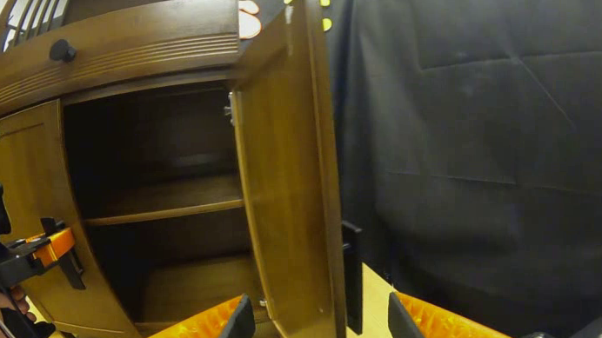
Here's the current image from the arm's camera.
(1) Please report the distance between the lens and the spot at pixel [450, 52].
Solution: 696mm.
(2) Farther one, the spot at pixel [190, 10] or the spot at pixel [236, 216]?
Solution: The spot at pixel [236, 216].
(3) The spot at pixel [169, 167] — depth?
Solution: 647mm.
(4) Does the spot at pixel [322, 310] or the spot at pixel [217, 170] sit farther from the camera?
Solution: The spot at pixel [217, 170].
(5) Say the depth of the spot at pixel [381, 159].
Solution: 963mm.
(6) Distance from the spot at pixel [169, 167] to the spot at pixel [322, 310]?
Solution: 586mm.
